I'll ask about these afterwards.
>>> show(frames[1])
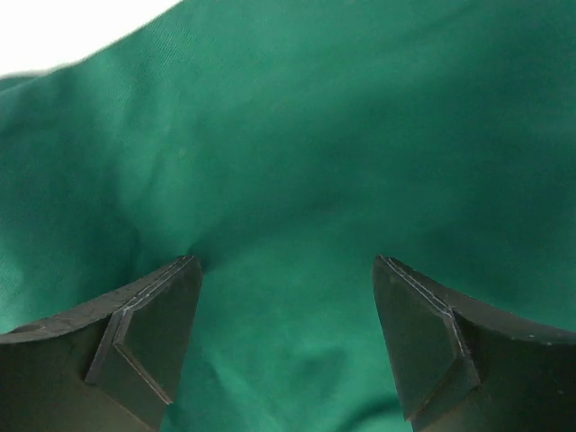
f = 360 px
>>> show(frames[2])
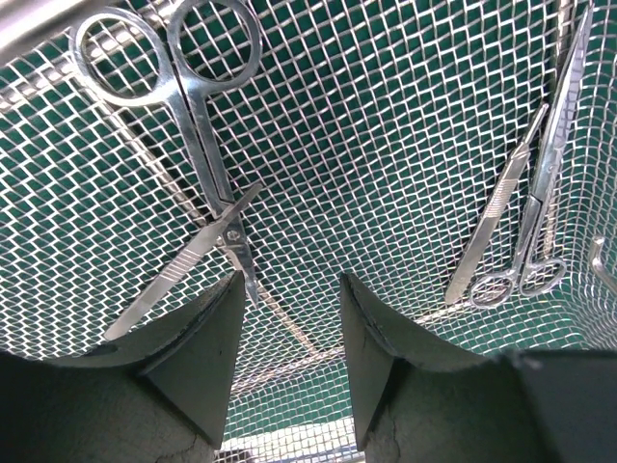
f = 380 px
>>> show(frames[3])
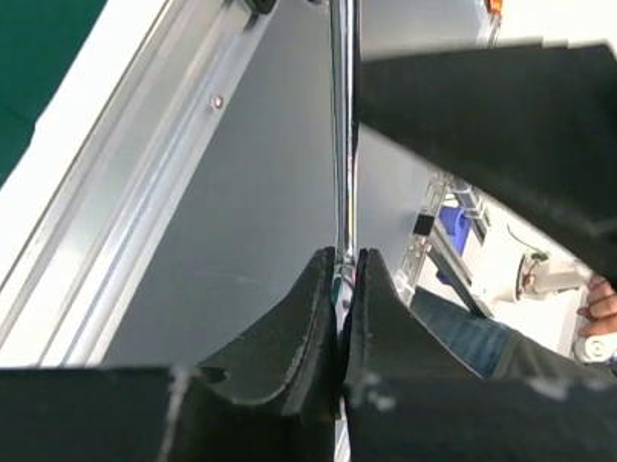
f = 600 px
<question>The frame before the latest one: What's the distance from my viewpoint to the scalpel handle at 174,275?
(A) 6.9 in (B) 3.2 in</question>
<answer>A</answer>
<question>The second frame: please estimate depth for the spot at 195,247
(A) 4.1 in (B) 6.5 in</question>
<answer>B</answer>
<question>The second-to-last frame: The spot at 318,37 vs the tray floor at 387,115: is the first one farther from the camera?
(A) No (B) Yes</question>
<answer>A</answer>
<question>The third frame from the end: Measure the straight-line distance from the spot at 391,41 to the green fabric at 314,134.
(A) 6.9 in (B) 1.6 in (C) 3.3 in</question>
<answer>B</answer>
